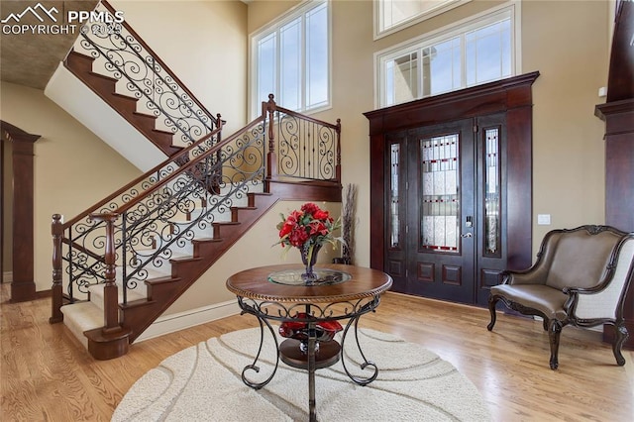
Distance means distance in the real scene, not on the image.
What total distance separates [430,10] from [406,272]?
367 centimetres

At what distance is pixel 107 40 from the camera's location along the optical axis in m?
5.16

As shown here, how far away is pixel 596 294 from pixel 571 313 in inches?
10.7

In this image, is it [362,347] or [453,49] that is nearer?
[362,347]

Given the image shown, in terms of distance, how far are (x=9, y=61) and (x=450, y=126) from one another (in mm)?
5402

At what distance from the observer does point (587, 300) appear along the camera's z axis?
8.34 feet

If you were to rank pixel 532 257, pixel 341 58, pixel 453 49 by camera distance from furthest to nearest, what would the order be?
pixel 341 58 > pixel 453 49 > pixel 532 257

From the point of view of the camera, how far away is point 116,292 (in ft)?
9.19

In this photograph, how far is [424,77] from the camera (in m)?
4.60

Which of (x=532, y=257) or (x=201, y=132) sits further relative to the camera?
(x=201, y=132)

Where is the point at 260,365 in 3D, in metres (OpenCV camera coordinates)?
(-0.44, 1.19, 2.48)

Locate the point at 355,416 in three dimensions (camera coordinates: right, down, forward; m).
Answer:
(0.22, 1.19, 1.86)

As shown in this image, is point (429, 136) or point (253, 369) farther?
point (429, 136)

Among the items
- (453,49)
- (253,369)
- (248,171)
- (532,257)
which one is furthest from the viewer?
(248,171)

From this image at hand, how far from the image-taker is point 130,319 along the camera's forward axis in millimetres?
2900

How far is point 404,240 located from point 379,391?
2779 mm

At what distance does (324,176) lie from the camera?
17.9 feet

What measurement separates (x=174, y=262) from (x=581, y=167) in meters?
4.28

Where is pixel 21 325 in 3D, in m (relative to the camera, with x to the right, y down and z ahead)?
(-3.22, 1.25, 3.50)

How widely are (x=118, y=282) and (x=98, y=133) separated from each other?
2903 mm

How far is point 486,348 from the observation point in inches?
111

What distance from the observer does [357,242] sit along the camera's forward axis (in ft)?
17.0

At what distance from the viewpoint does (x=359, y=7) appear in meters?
5.21
